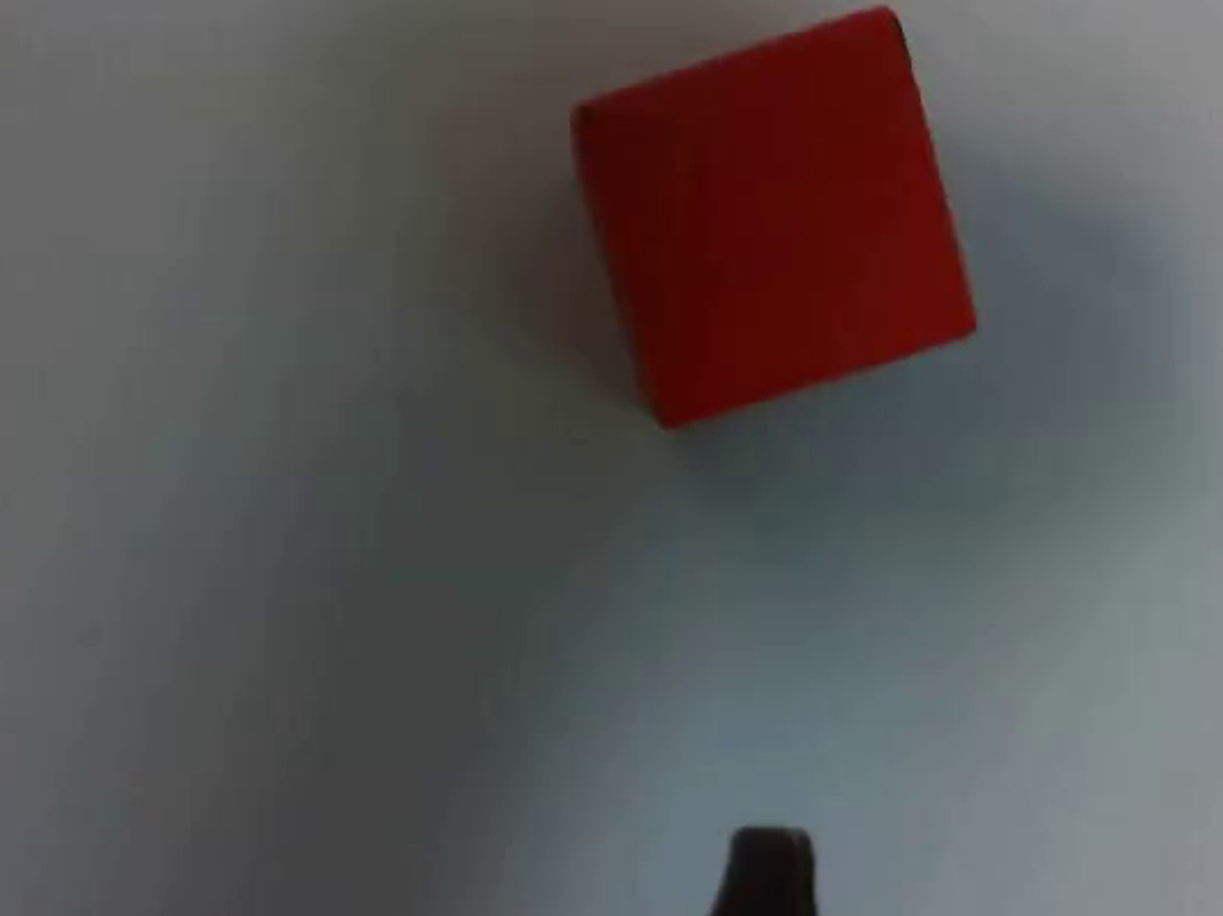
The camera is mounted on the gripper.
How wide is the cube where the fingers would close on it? 5.1 cm
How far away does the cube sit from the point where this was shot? 20.7 cm
